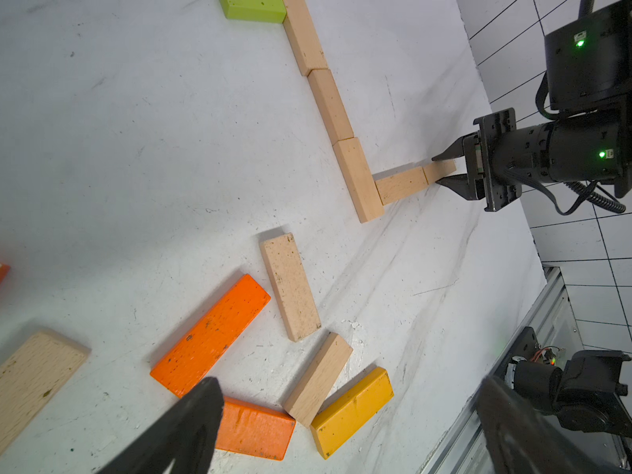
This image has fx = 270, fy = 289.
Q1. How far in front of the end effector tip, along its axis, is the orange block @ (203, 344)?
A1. 8.0 centimetres

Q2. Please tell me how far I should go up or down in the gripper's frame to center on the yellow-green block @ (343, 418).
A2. 16.6 centimetres down

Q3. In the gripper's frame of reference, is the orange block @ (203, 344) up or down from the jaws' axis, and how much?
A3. 6.8 centimetres down

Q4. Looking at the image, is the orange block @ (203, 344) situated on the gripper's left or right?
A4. left

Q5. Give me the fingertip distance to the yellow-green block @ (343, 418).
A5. 18.8 centimetres

